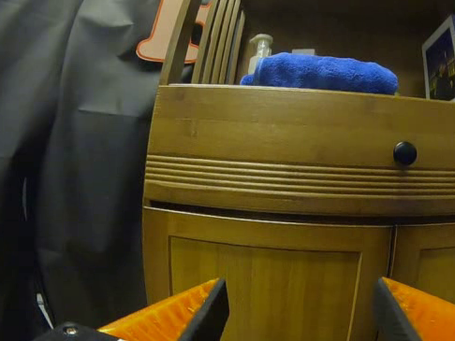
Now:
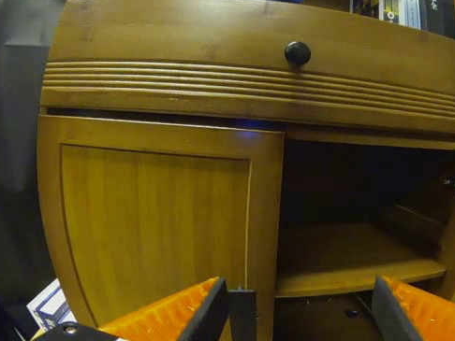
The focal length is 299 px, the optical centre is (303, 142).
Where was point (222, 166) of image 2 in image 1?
[333, 258]
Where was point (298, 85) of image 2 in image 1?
[404, 182]
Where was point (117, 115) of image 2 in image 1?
[229, 212]
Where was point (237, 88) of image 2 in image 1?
[347, 188]
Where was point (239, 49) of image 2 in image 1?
[347, 148]
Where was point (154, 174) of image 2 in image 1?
[268, 266]
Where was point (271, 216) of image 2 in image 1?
hidden
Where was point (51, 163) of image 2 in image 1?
[157, 252]
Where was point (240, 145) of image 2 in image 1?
[351, 240]
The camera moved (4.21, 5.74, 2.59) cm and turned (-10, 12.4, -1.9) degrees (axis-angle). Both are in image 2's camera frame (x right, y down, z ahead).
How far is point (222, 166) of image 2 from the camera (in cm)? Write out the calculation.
Match in image 1: (333, 258)
Lens distortion: too large to triangulate
Depth by eye ≈ 27.6 cm
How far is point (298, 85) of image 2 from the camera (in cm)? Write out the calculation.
Match in image 1: (404, 182)
Lens distortion: too large to triangulate
Depth by eye ≈ 28.6 cm
